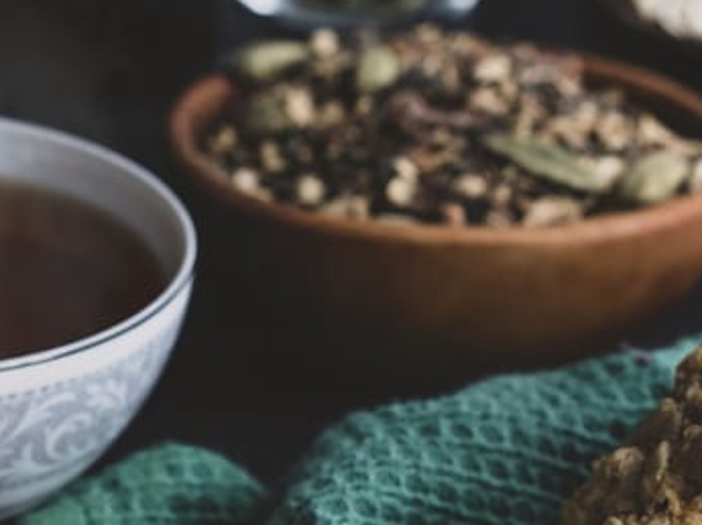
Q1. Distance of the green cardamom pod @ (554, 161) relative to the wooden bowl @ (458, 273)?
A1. 3.4 cm

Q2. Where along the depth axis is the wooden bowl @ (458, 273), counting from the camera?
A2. 64.3 cm

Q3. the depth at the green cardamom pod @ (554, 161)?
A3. 66.1 cm

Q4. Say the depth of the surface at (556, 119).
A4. 67.4 cm

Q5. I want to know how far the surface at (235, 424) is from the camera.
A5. 66.9 cm

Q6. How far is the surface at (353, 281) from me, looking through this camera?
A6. 65.0 cm

